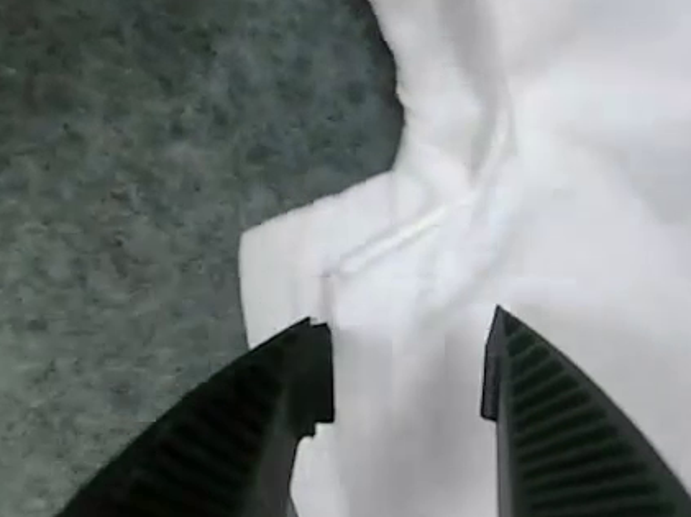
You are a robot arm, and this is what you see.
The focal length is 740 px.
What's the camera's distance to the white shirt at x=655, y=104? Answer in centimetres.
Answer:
12.2 centimetres
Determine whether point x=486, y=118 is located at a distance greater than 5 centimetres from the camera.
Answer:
yes
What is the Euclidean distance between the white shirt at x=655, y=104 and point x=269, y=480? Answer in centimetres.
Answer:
8.5 centimetres
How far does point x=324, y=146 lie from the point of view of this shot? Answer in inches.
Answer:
5.2 inches
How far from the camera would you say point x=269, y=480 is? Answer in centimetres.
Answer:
10.2 centimetres
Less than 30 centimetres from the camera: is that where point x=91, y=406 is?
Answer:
yes
